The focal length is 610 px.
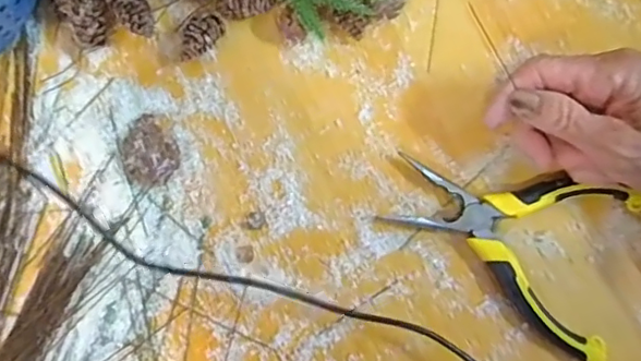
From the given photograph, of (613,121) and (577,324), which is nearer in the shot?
(613,121)

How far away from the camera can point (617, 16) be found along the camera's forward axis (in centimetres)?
39.1

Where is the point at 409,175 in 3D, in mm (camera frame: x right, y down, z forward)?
(54, -4, 375)

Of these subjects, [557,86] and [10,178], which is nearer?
[557,86]

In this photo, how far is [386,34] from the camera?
0.386 metres

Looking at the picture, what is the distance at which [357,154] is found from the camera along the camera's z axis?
37.7 cm

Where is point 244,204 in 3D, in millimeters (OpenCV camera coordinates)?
(-47, 14, 372)

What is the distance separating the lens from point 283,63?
0.383m

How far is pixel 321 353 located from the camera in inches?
14.28

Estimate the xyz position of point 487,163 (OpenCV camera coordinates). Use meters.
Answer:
(0.102, -0.012, 0.376)

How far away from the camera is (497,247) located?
0.358 m

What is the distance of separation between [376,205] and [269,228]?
0.066m

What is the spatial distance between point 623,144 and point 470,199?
0.089m

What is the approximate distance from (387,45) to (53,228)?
237 millimetres

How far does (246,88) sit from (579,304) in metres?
0.237

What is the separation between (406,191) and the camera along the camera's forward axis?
1.227 ft

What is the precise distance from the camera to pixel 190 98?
1.246ft

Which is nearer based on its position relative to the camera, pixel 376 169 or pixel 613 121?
pixel 613 121

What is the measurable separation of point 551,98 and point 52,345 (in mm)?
313

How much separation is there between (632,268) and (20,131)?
384mm

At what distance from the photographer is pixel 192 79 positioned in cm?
38.2
